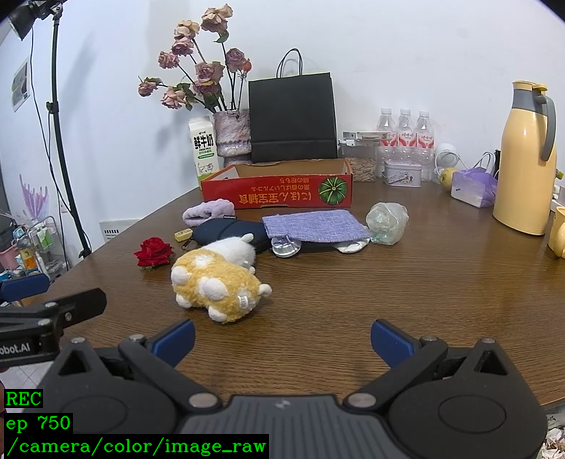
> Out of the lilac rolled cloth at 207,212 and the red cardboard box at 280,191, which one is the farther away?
The red cardboard box
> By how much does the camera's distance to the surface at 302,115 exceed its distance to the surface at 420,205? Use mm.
175 mm
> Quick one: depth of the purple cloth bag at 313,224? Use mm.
391 mm
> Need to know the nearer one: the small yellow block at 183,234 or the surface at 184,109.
The small yellow block at 183,234
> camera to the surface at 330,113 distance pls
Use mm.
694 mm
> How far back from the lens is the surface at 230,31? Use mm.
750 mm
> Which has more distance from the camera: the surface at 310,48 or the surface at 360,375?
The surface at 310,48
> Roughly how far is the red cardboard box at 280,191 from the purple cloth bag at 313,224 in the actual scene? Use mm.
186 mm
